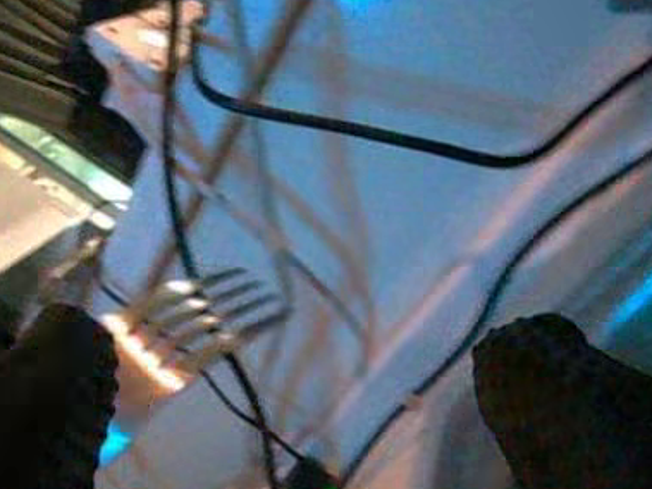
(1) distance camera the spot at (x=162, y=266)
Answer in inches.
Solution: 17.9 in
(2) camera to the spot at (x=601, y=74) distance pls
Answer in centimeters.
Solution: 33.7 cm
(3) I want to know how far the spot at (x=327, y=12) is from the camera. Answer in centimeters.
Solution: 37.2 cm
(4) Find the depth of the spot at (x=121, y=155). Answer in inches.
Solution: 19.4 in
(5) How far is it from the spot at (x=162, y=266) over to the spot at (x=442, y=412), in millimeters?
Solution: 205 mm
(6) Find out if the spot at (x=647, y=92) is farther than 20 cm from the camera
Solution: yes
